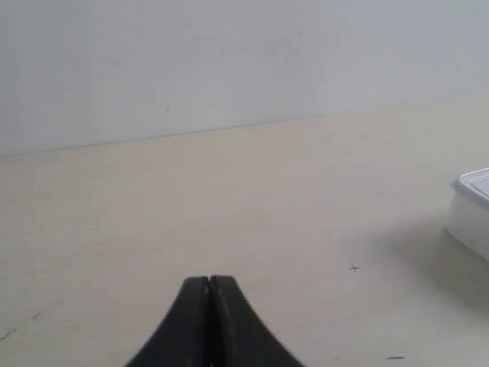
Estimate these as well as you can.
Along the tool axis, the white container at pixel (468, 225) sits beyond the tool tip by 31.6cm.
To line the gripper up with the white container at pixel (468, 225), it needs to move 27.3cm to the right.
